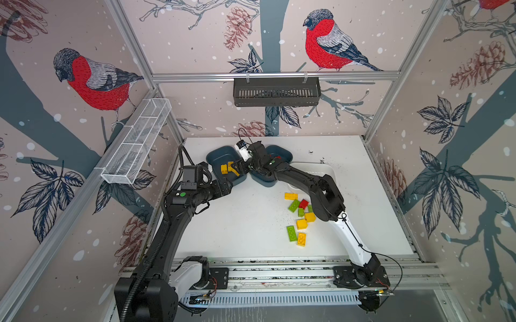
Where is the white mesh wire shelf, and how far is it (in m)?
(136, 139), 0.810 m
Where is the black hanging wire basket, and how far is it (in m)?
(247, 92), 0.974 m
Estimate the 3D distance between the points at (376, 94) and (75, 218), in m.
1.356
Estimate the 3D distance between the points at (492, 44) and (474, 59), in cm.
5.6
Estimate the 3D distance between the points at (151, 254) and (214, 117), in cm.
87.1
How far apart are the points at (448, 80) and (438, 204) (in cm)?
46.1
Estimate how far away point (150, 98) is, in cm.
92.9
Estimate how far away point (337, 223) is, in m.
0.623
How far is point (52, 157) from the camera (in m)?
0.535
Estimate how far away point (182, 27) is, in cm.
83.4
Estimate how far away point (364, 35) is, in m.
0.861
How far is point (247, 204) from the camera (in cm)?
95.1
